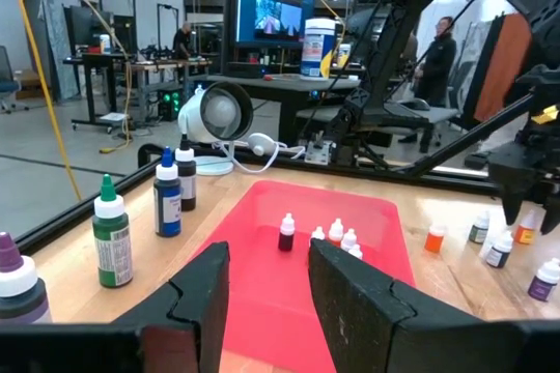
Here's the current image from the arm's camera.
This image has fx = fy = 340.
Input: If the small food coloring bottle at (286, 236) is to end up where the green-capped bottle at (111, 218) is now, must it go left or right in the camera view?
Output: left
Input: If the arm adds an item to the left end of the row formed by the green-capped bottle at (111, 218) and the small food coloring bottle at (286, 236), which one does it go next to, the green-capped bottle at (111, 218) or the small food coloring bottle at (286, 236)?
Output: the green-capped bottle
